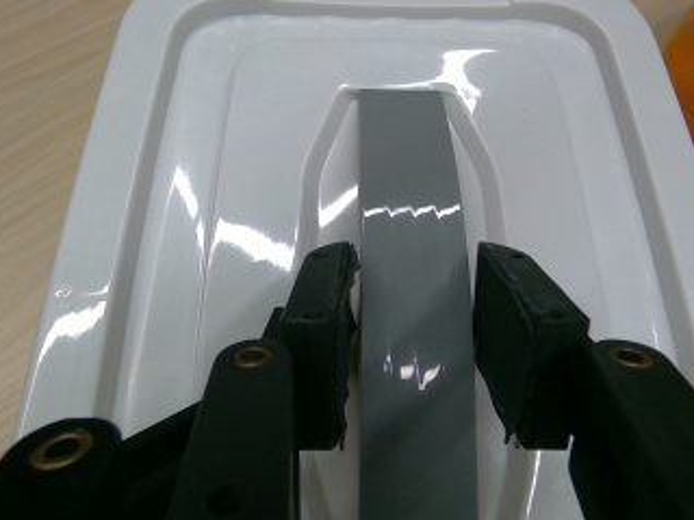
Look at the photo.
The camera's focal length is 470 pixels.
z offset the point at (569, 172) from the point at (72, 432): 5 in
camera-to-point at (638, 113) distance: 7 in
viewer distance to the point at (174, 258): 6 in
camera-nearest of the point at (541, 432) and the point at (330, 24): the point at (541, 432)
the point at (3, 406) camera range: 9 in
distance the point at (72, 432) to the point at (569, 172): 7 in
